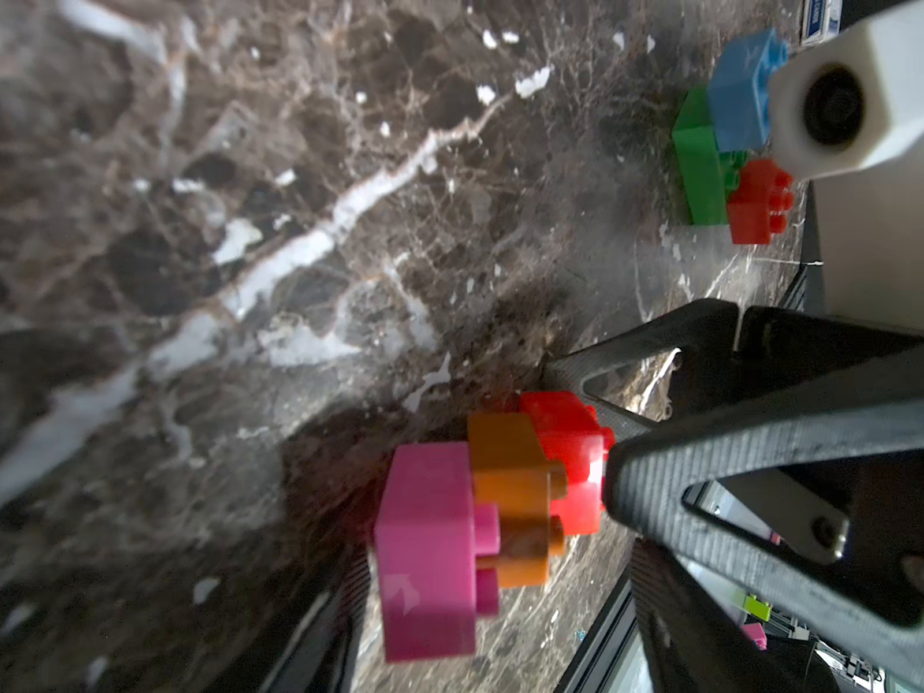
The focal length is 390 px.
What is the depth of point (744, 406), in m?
0.084
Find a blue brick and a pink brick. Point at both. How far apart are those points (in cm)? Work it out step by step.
Blue brick: at (755, 53), depth ~ 16.6 cm
Pink brick: at (432, 535), depth ~ 7.7 cm
Offset in the image plane ~ 19.6 cm
Depth offset = 16.6 - 7.7 = 8.9 cm
Total distance = sqrt(offset in the image plane**2 + depth offset**2) = sqrt(19.6**2 + 8.9**2) = 21.5 cm
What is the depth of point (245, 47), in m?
0.069
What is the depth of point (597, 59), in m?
0.144
